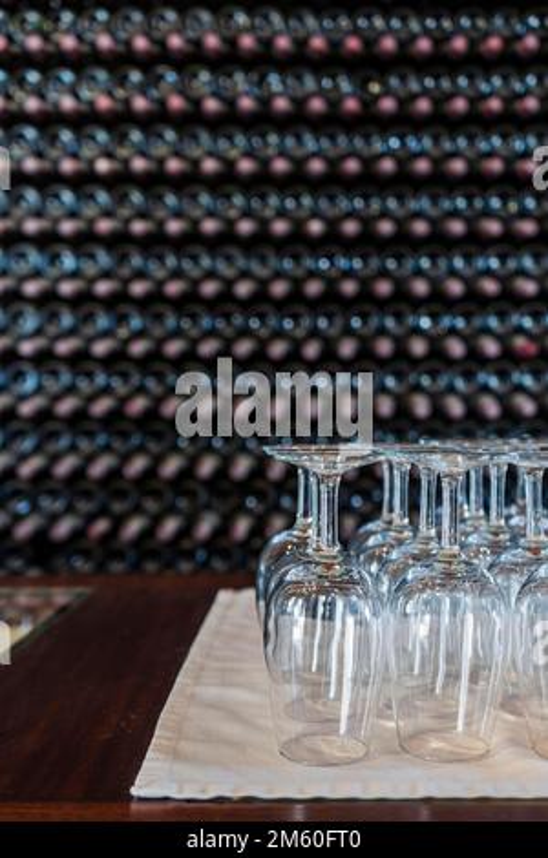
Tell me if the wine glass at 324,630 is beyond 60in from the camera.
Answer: no
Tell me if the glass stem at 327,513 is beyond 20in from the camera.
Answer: yes
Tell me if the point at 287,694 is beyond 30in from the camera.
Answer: yes
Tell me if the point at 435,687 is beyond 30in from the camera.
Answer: yes
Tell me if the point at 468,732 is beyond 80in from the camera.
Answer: no
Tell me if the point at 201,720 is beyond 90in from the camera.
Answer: no
